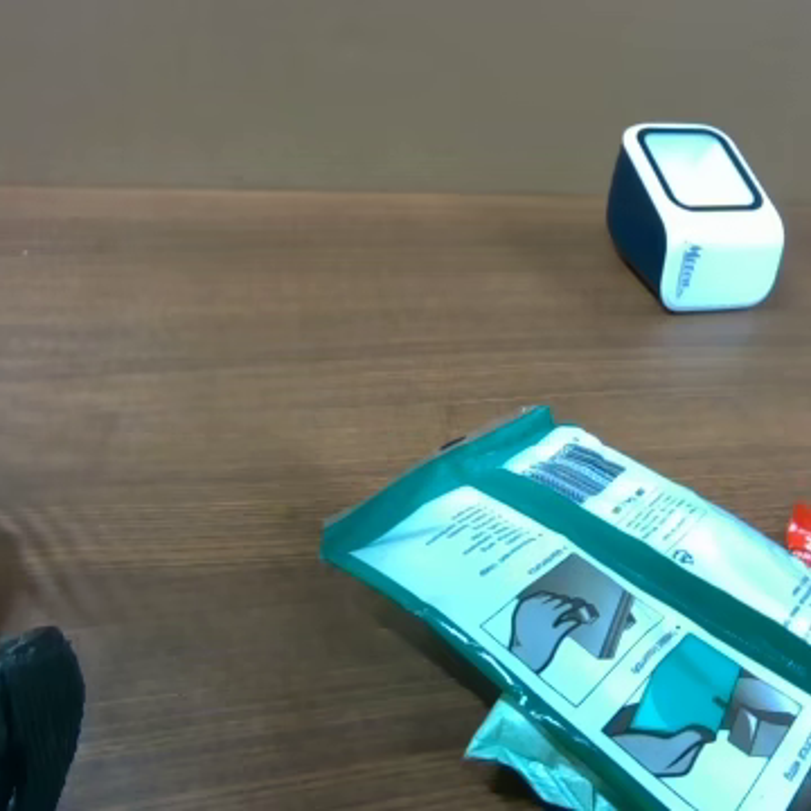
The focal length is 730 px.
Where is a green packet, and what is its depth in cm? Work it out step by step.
Location: (652, 631)
Edges: (392, 484), (808, 773)
Size in pixels = √((808 - 392)² + (773 - 484)²) = 507 px
Actual size ≈ 16.8 cm
Depth = focal length · actual size / size in pixels = 730 · 16.8 / 507 = 24.2 cm
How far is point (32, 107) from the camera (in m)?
0.527
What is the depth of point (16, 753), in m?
0.080
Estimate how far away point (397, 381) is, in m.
0.405
